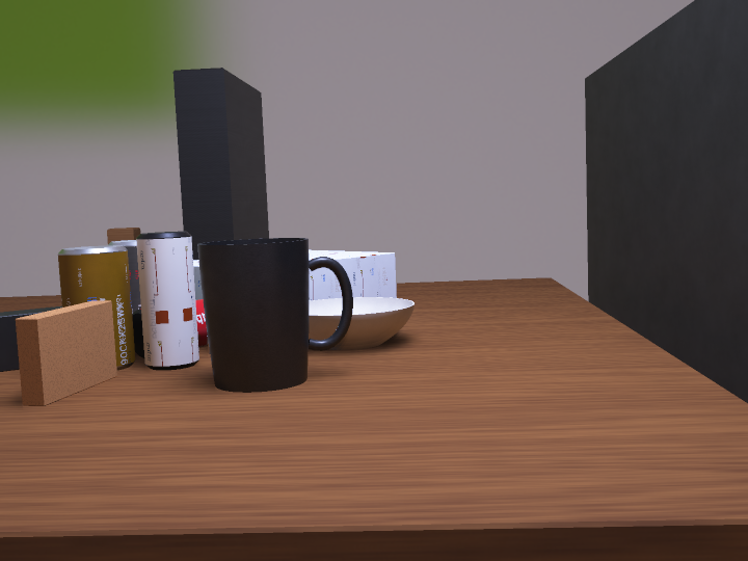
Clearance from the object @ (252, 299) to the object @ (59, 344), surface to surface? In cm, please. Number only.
10
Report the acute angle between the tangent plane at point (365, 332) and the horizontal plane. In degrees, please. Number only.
48
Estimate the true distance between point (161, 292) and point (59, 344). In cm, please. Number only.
12
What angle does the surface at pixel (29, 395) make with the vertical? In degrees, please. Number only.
0
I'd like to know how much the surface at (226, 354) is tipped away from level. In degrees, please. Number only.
85
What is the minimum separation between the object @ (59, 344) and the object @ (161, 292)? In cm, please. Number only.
3
